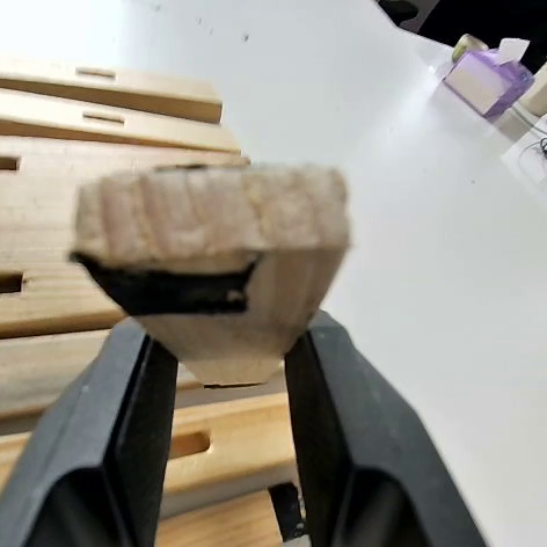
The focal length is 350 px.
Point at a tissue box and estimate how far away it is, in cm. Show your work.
Pixel: (490, 86)
Edges: (462, 56), (515, 101)
Apparent size = sqrt((515 - 462)^2 + (101 - 56)^2) = 70 px
Real size ≈ 11.6 cm
Depth = focal length * real size / apparent size = 350 * 11.6 / 70 = 58.0 cm
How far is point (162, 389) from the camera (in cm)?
7.5
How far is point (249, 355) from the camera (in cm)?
8.3
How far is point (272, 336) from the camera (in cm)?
7.1
